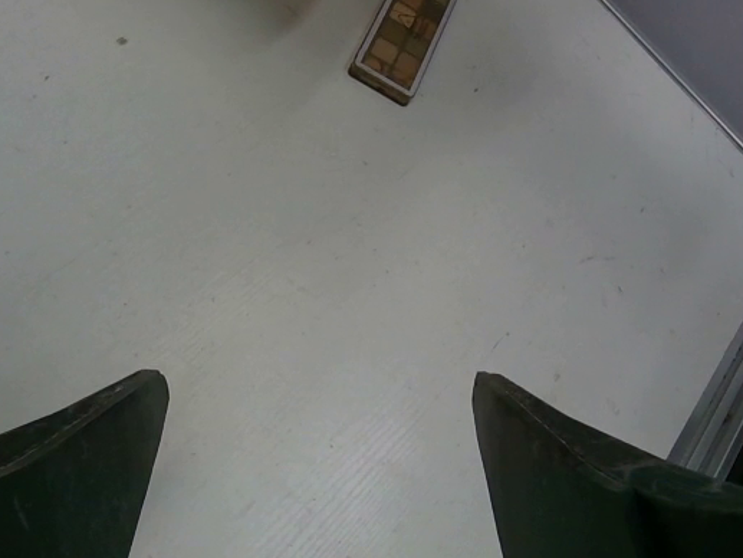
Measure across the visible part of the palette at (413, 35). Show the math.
True size ≈ 5.0 cm
Endpoints: (376, 17), (434, 46)
Size in the image = √((434 - 376)² + (46 - 17)²) = 65 px
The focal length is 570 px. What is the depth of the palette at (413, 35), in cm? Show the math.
Depth = focal length × true size / size in the image = 570 × 5.0 / 65 = 43.8 cm
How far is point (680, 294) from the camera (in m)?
0.464
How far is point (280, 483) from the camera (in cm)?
33.1
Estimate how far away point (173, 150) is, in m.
0.362
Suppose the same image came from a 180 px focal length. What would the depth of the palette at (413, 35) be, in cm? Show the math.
Depth = focal length × true size / size in the image = 180 × 5.0 / 65 = 13.8 cm
